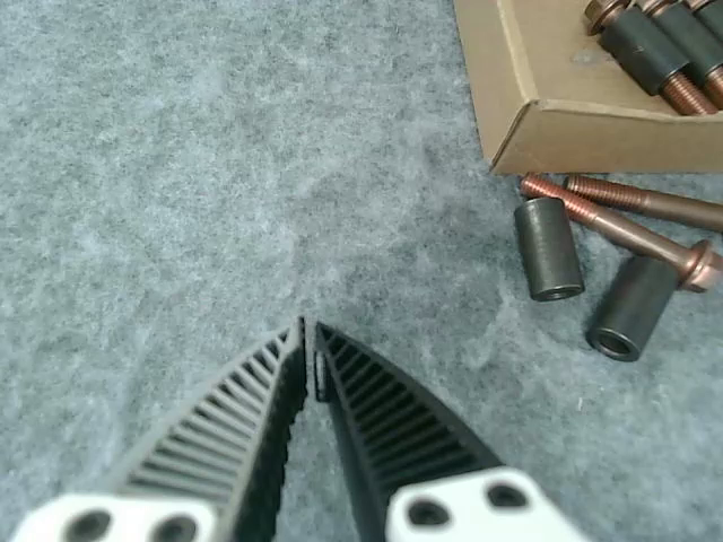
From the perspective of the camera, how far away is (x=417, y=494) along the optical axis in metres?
0.075

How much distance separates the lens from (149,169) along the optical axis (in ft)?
0.563

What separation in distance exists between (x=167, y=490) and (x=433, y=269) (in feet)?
0.349

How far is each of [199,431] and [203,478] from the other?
12 mm

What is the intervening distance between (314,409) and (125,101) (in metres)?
0.125

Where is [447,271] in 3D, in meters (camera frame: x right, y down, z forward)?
(0.028, -0.001, 0.164)

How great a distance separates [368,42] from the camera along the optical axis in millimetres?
196

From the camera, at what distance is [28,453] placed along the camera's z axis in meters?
0.142

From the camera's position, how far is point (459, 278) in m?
0.164

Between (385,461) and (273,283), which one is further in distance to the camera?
(273,283)

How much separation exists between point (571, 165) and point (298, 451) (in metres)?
0.131

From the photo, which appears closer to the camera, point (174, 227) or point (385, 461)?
point (385, 461)

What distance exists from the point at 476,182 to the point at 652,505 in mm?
111

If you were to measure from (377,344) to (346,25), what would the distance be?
12.6 centimetres

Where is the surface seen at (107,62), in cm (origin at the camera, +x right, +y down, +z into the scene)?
(-9.0, -7.6, 18.3)

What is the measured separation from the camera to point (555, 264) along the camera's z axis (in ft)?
0.518

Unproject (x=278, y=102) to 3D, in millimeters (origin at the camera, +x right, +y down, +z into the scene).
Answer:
(-29, -62, 184)

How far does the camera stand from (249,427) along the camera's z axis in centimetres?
9.3

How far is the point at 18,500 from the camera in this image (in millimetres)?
138

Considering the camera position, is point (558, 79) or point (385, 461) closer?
point (385, 461)

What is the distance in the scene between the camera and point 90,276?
0.160m
